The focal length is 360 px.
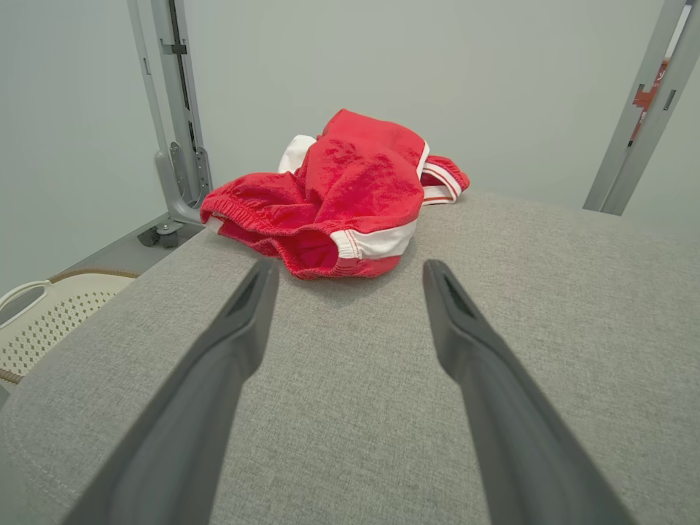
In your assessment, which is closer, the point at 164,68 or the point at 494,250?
the point at 494,250

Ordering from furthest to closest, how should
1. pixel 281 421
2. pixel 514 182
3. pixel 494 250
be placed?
pixel 514 182 > pixel 494 250 > pixel 281 421

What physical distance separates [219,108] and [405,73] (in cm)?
49.4

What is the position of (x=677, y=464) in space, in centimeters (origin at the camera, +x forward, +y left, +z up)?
(19.1, -17.8, -11.0)

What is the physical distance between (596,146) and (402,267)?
1.964 ft

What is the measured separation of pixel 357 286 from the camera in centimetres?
29.7

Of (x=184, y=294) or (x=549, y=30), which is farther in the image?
(x=549, y=30)

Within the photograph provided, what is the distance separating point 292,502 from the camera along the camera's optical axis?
182mm

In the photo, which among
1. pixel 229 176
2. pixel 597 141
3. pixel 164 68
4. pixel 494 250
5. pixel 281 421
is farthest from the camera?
pixel 229 176

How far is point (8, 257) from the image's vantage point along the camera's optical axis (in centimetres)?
61.8

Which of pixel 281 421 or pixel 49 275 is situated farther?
pixel 49 275

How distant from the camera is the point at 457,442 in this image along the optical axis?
202 millimetres

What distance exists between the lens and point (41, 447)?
0.201 metres

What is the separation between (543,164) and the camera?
2.365ft

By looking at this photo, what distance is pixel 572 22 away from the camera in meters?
0.590

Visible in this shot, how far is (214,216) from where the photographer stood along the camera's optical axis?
34.4 cm

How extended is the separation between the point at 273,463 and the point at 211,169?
3.210 feet

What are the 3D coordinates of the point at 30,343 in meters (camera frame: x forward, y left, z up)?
(0.577, 0.544, -0.139)

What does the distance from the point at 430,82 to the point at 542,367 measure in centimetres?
64.6

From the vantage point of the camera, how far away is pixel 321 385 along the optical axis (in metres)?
0.227

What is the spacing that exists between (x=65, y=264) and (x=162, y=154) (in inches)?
13.94

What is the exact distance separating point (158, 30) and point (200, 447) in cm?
106.4

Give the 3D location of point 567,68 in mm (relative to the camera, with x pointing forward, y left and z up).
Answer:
(626, -392, 349)
